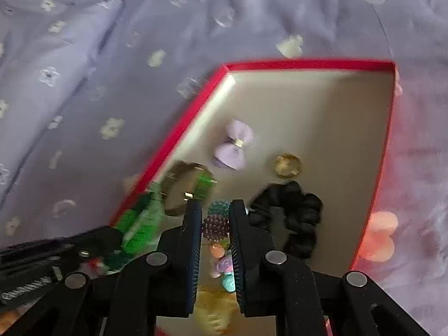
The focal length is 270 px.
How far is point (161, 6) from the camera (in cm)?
51.8
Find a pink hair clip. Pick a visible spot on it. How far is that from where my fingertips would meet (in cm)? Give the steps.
Where the fingertips would meet: pixel (214, 211), depth ≈ 12.9 cm
Pink hair clip: pixel (229, 152), depth ≈ 25.2 cm
Ahead = object depth − fingertip depth = 25.2 − 12.9 = 12.3 cm
Right of the fingertips ≈ 1.5 cm
Down from the fingertips ≈ -2.3 cm
Straight-line distance = √(ahead² + right² + down²) = √(12.3² + 1.5² + (-2.3)²) = 12.6 cm
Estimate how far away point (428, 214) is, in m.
0.133
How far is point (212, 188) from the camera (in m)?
0.245
